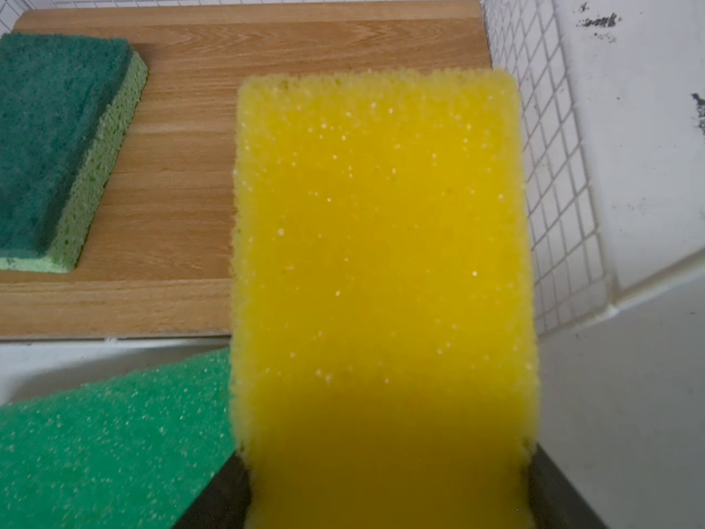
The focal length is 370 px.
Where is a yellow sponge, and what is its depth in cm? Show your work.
Location: (384, 345)
Edges: (234, 318), (531, 318)
Span in the image = 531 - 234 = 297 px
Real span ≈ 6.4 cm
Depth = focal length · real span / span in the image = 370 · 6.4 / 297 = 8.0 cm
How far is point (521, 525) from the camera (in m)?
0.075
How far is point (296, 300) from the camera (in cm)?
8.0
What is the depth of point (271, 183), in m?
0.083
